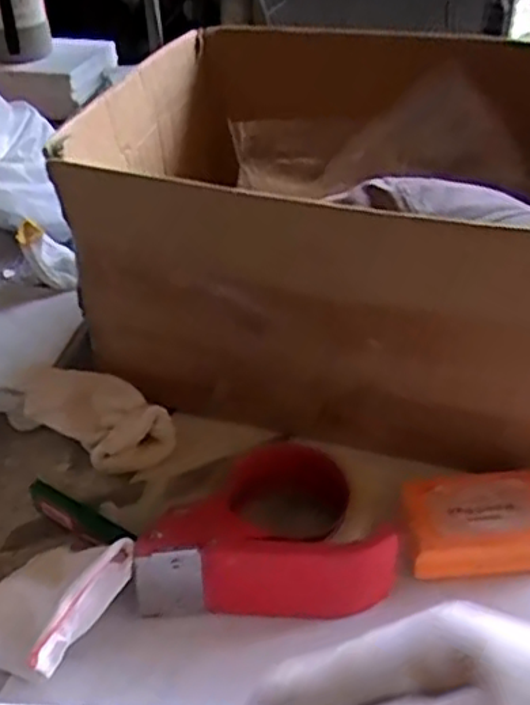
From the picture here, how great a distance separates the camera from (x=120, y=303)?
0.559m

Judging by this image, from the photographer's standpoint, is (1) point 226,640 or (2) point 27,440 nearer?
(1) point 226,640

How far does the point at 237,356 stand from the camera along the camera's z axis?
21.56 inches

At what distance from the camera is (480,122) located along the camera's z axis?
697 mm

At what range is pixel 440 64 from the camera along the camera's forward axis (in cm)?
69.7

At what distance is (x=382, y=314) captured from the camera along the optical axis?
478 mm

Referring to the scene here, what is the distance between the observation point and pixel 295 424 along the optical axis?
574mm

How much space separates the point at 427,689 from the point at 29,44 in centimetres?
113.6

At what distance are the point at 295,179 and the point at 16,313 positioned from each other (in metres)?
0.291

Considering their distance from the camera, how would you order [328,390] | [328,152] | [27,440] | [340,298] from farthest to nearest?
[328,152] > [27,440] > [328,390] > [340,298]

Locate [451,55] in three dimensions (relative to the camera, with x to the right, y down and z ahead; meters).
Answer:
(0.167, -0.266, 0.702)

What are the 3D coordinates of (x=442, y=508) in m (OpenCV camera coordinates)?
(0.112, 0.099, 0.494)

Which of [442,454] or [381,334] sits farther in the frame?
[442,454]

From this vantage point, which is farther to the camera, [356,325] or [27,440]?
[27,440]

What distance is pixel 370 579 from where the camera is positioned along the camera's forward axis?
17.80 inches

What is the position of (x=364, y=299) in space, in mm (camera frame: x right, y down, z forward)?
(61, -32, 476)

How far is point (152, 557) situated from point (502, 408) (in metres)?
0.239

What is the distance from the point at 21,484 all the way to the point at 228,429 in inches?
6.31

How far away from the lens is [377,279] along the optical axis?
46.2 cm

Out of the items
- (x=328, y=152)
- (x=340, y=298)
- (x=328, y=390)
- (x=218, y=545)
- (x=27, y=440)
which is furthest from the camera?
(x=328, y=152)

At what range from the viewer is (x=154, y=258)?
0.520 m

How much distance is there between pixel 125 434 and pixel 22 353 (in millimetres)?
167

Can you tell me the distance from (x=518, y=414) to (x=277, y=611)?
0.197 meters
